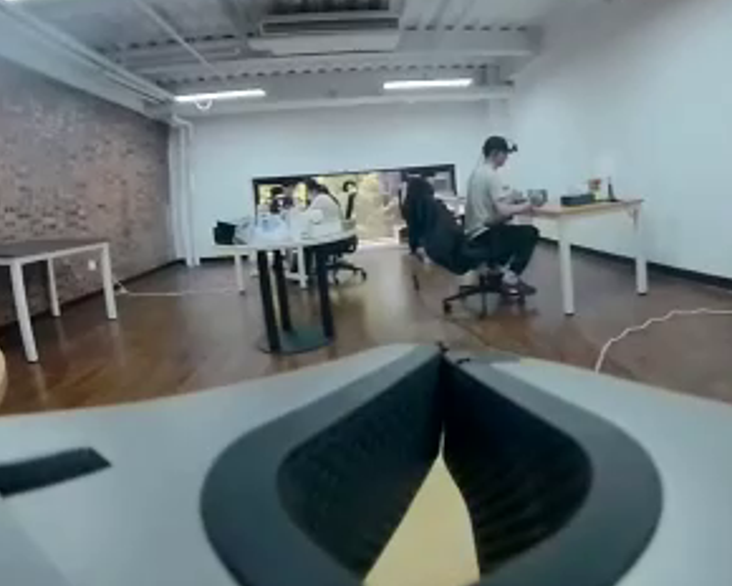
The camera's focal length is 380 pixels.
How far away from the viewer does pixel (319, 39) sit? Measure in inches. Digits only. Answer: 126.3
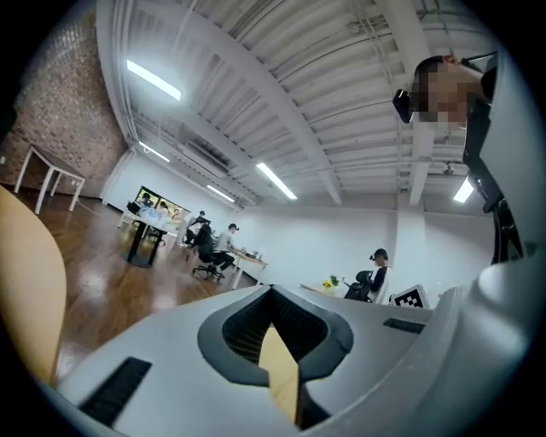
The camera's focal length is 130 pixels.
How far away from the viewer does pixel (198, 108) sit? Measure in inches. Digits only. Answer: 73.2
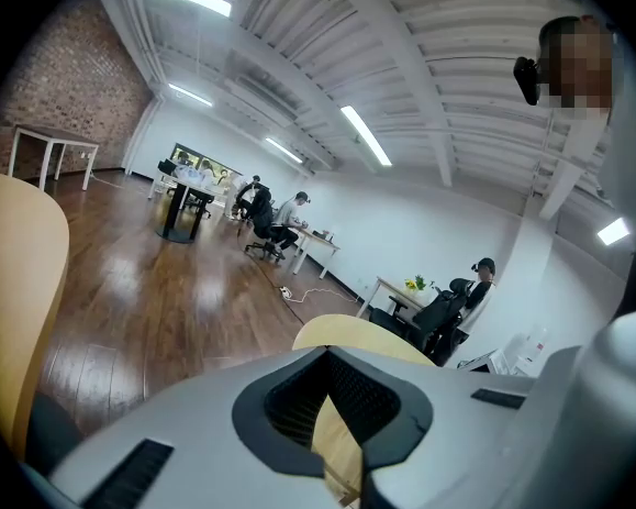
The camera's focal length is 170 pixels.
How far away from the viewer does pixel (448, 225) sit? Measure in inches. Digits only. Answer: 86.8
